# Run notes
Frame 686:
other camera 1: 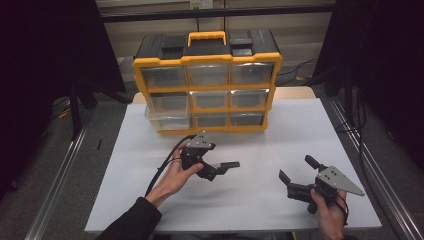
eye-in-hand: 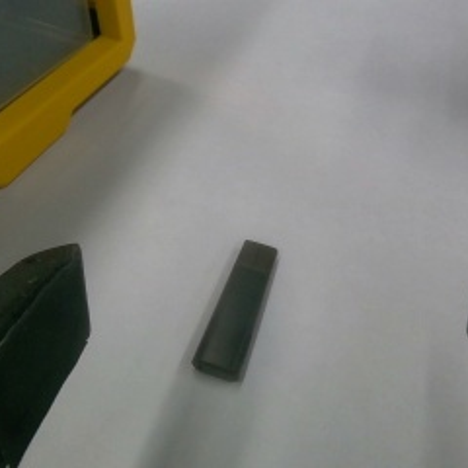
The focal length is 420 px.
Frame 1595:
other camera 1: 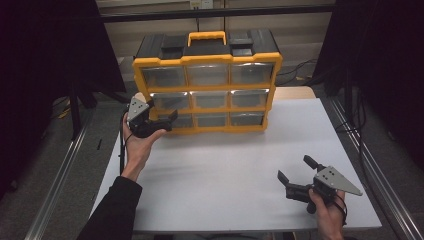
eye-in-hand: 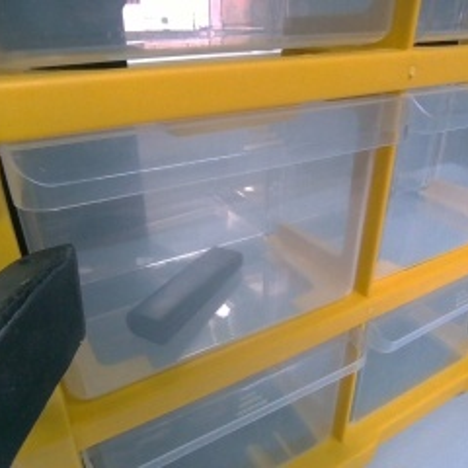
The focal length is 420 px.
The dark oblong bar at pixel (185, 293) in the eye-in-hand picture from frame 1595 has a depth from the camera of 13 cm.
